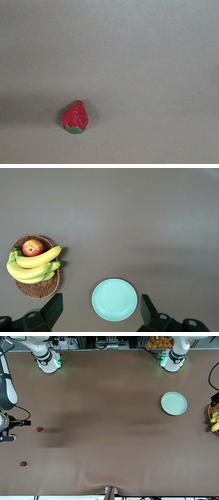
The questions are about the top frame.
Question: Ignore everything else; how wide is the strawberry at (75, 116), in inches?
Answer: Around 1.2 inches

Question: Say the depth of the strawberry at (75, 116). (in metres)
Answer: Around 0.355 metres

